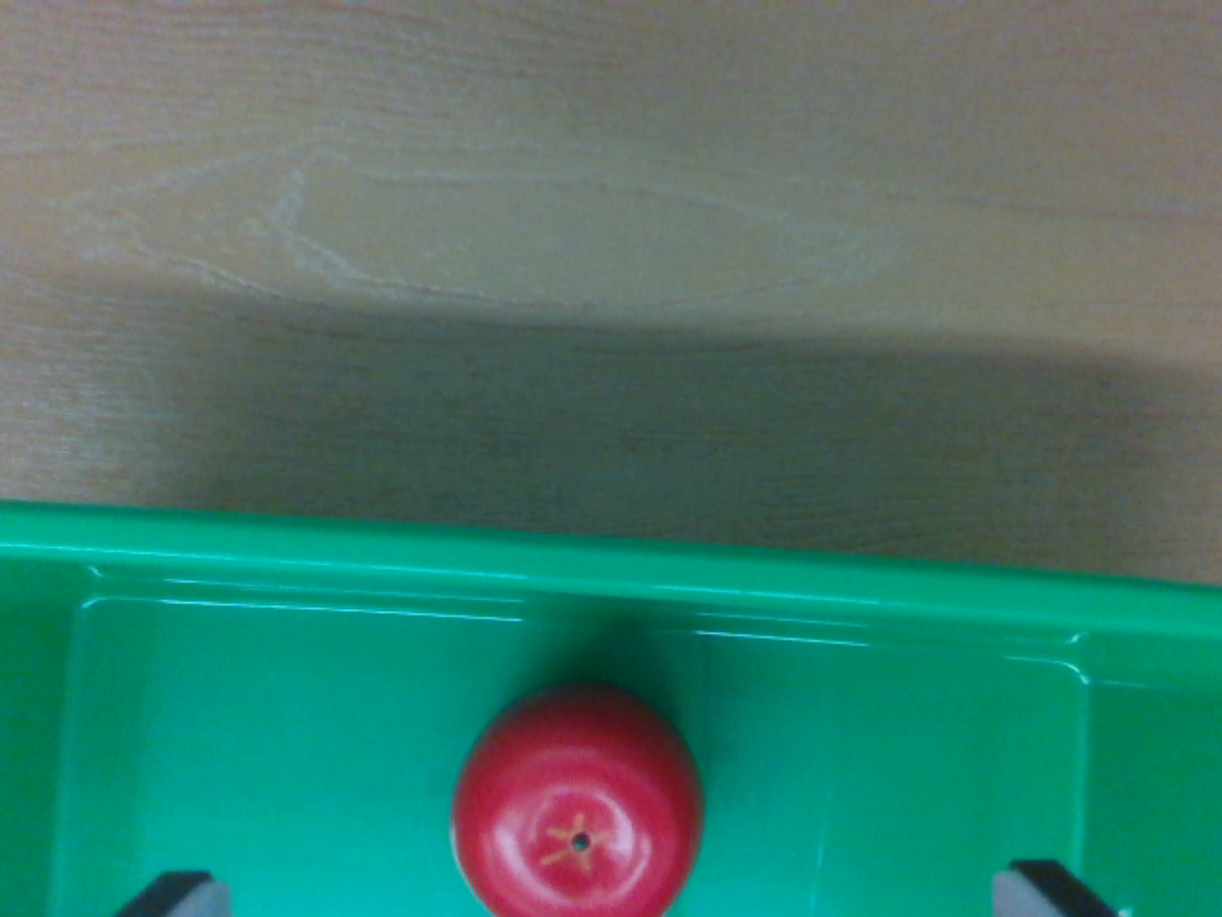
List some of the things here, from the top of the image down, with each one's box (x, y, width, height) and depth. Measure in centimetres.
green plastic tray: [0, 504, 1222, 413]; 39.6 cm
red tomato: [451, 684, 252, 233]; 32.9 cm

